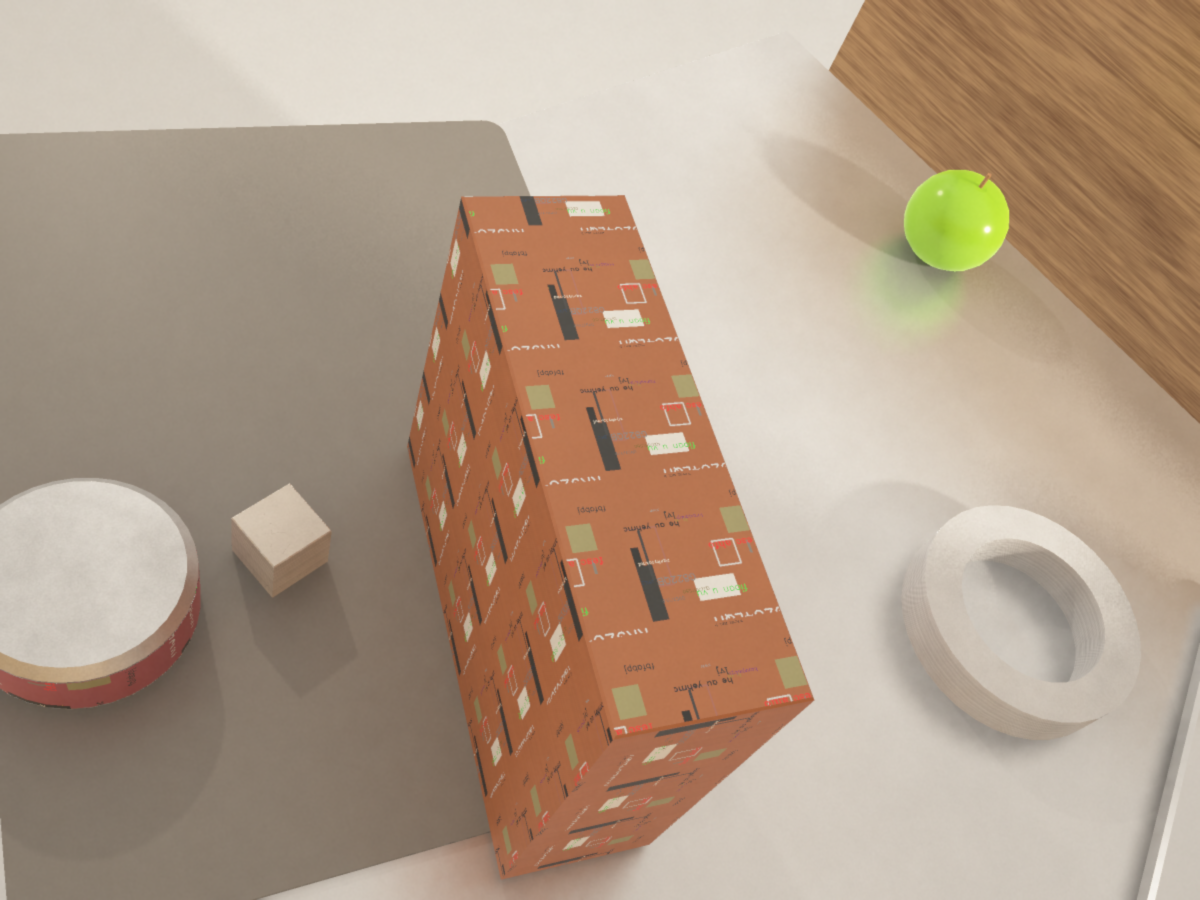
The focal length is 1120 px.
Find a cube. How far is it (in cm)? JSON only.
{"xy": [280, 539], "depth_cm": 45.0}
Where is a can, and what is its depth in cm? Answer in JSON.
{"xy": [92, 592], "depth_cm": 41.2}
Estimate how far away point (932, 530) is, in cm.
58.0
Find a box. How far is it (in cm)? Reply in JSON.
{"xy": [586, 539], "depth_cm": 32.8}
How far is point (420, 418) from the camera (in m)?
0.488
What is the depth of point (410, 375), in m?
0.545
